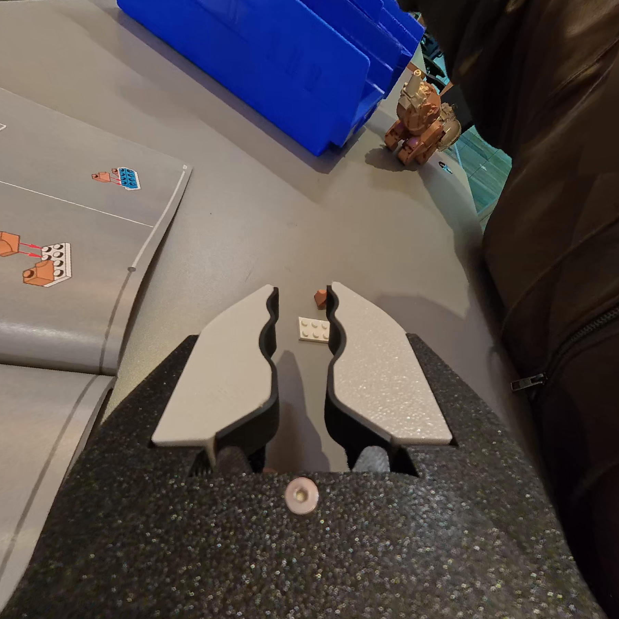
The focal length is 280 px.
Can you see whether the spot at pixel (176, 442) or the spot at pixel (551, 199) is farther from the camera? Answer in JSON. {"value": "spot at pixel (551, 199)"}
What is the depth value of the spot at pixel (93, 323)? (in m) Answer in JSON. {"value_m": 0.114}
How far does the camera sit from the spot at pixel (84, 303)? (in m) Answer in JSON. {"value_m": 0.113}
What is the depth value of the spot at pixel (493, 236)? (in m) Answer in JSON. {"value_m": 0.337}
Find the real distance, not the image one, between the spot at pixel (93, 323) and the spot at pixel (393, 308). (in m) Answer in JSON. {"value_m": 0.216}
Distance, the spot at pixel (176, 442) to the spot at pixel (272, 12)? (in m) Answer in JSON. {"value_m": 0.348}
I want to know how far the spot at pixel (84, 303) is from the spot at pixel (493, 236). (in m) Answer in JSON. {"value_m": 0.397}
